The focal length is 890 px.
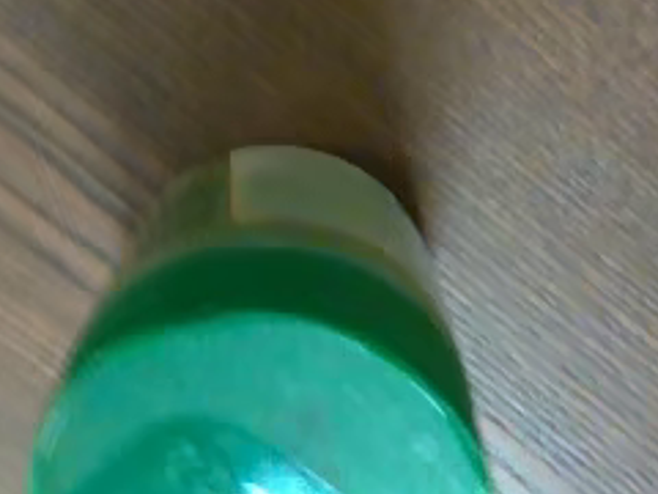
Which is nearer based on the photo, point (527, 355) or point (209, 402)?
point (209, 402)

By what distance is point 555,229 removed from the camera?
20.0 cm

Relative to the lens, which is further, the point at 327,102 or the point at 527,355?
the point at 527,355

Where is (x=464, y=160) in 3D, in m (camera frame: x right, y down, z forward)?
(0.028, -0.019, 0.195)

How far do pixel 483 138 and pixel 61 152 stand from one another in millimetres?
91

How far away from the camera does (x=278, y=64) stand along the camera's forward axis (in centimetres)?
18.6

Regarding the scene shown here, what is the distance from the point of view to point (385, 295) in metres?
0.128

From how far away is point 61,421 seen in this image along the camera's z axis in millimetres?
120

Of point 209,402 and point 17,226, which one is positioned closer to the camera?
point 209,402

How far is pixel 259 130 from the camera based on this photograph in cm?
19.0

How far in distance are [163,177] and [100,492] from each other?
88 millimetres

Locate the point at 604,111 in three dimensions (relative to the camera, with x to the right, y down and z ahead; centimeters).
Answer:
(5.6, -2.8, 19.1)

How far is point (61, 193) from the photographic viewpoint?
194mm

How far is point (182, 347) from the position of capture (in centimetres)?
11.6

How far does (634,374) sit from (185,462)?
0.420ft

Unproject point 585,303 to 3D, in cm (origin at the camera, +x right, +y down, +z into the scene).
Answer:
(5.5, 1.2, 20.7)

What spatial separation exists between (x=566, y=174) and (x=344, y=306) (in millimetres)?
92

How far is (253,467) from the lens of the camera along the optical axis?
12.1 cm

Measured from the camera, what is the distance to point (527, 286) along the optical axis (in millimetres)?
205

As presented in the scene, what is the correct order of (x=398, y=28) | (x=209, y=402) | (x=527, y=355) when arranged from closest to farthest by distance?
(x=209, y=402) < (x=398, y=28) < (x=527, y=355)

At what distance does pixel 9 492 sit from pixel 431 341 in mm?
144

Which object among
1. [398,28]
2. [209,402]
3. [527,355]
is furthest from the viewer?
[527,355]
